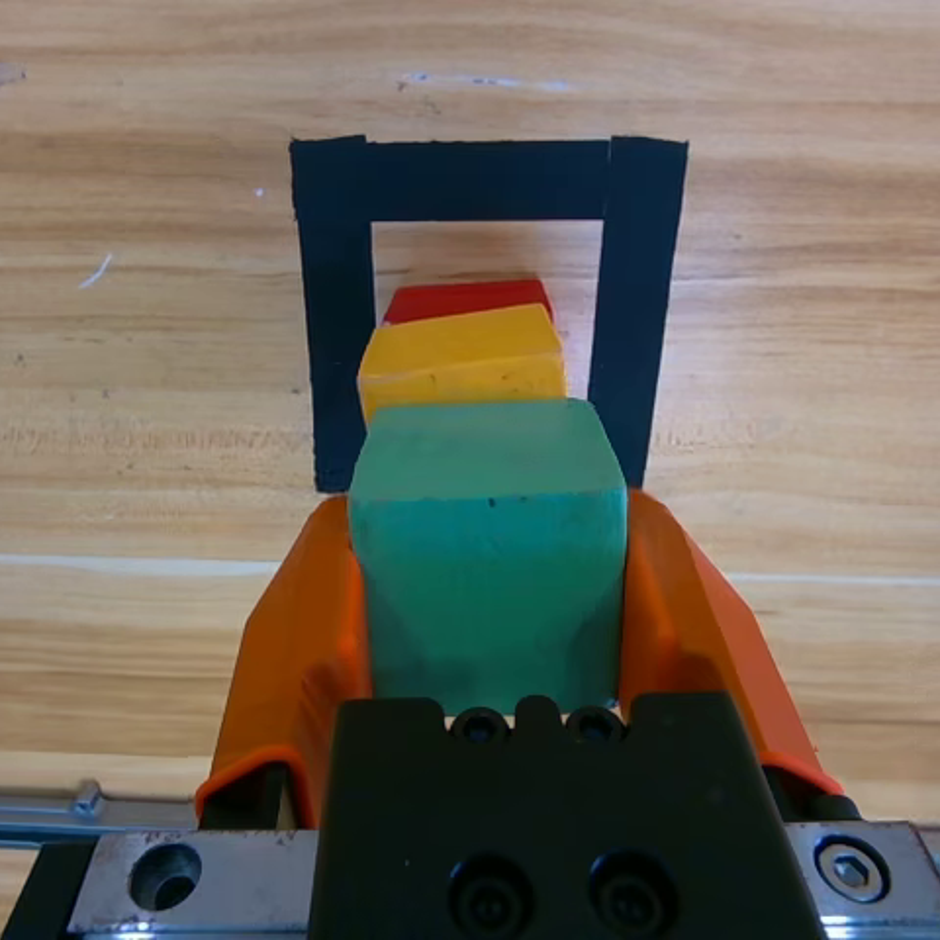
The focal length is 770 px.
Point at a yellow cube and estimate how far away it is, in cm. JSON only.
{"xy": [463, 363], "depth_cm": 14.7}
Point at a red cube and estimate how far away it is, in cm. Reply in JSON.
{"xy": [467, 300], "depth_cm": 18.8}
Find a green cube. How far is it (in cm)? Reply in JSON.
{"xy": [488, 559], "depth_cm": 11.8}
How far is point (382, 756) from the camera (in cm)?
7.6
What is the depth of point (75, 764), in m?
0.305
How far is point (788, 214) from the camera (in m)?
0.202
